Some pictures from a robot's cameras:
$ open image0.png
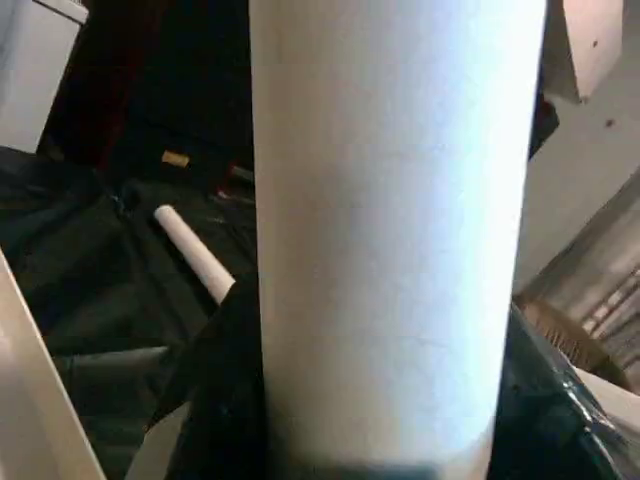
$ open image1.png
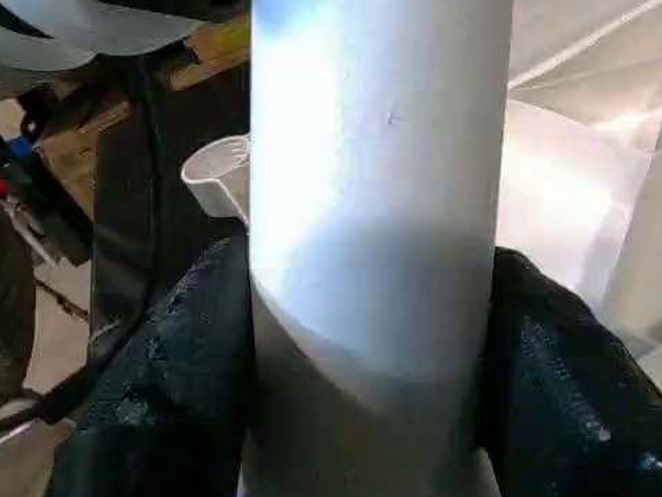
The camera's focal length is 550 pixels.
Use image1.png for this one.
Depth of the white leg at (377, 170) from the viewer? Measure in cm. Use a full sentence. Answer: The depth at the white leg at (377, 170) is 7.5 cm.
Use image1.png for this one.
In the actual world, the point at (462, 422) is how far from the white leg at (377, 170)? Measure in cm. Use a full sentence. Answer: A straight line from the point at (462, 422) to the white leg at (377, 170) would be 4.1 cm long.
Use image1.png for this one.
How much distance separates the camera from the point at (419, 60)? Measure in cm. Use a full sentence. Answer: The camera sees the point at (419, 60) at a depth of 7.4 cm.
